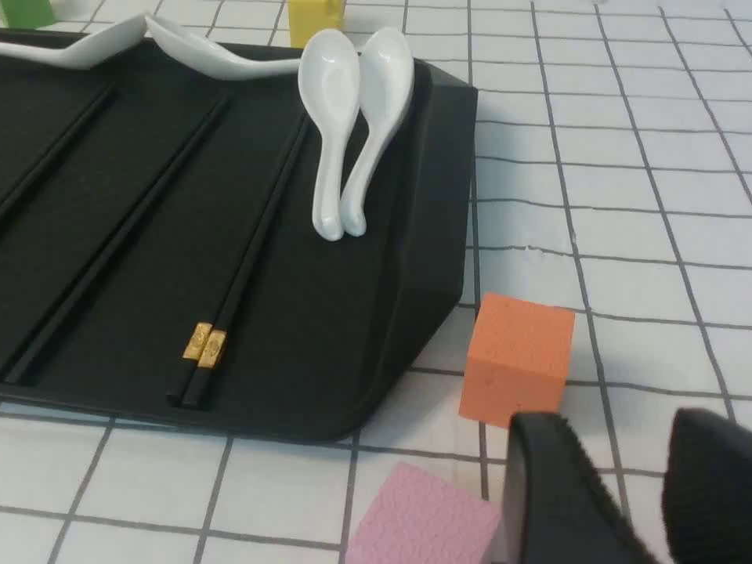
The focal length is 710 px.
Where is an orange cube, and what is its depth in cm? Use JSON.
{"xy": [518, 359], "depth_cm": 25.3}
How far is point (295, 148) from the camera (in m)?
0.421
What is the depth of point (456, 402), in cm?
28.3
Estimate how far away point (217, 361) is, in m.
0.303
